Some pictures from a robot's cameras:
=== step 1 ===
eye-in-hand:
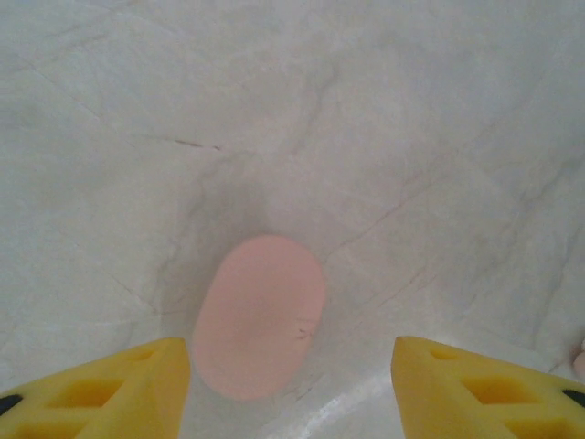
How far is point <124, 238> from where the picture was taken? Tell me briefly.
141 mm or so.
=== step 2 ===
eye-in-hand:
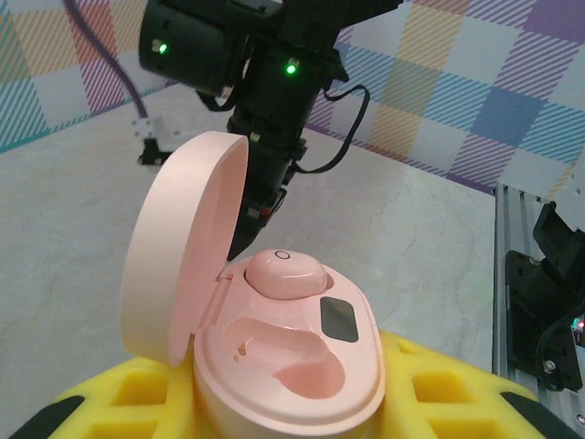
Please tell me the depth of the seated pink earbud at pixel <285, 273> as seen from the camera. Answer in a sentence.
It's 86 mm away.
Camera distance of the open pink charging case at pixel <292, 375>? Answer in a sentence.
Its depth is about 67 mm.
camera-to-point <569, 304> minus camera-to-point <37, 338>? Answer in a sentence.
Point <569, 304> is 64 mm farther back.
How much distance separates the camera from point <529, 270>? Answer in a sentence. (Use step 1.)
It's roughly 170 mm from the lens.
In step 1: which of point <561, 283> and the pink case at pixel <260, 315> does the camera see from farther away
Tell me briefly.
point <561, 283>
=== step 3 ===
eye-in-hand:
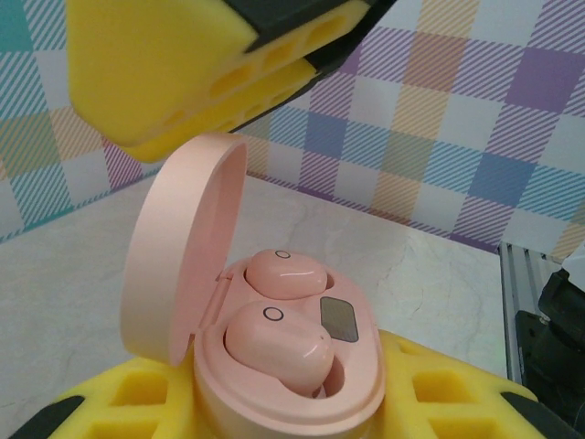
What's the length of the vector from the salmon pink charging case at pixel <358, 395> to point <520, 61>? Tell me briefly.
695 mm
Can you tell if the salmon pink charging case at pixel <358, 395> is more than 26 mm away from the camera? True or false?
True
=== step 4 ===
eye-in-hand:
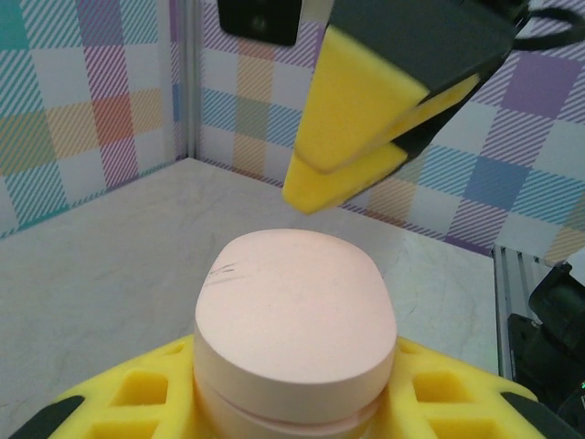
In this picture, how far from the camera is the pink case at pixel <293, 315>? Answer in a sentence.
I'd say 64 mm.
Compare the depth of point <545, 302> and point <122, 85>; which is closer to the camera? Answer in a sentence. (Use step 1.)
That would be point <122, 85>.
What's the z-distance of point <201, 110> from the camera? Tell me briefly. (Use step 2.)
About 735 mm.
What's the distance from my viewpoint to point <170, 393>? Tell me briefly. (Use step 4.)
About 61 mm from the camera.
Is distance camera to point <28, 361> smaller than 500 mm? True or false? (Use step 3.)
True
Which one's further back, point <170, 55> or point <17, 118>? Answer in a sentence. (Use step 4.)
The farther one is point <170, 55>.
